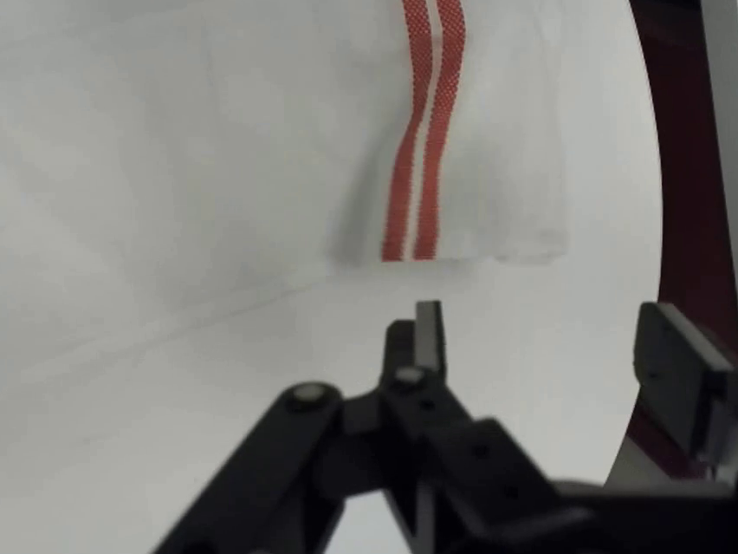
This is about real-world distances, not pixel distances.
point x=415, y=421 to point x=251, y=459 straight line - 28 millimetres
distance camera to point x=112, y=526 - 358 millimetres
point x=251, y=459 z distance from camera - 104 millimetres
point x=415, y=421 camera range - 112 millimetres
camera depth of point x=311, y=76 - 281 millimetres
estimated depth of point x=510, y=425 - 410 millimetres
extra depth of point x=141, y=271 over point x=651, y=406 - 149 millimetres
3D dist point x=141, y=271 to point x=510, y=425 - 246 millimetres
